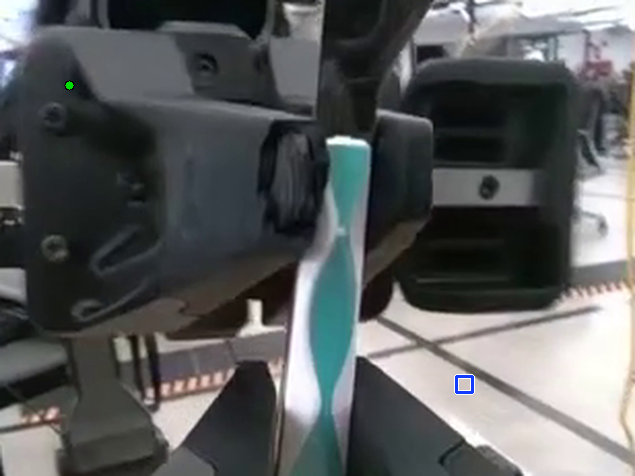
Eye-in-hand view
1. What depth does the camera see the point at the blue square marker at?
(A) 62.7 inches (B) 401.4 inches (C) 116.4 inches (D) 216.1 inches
(C) 116.4 inches
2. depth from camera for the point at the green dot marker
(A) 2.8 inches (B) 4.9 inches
(B) 4.9 inches
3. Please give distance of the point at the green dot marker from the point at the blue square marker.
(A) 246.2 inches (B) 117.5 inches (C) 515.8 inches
(B) 117.5 inches
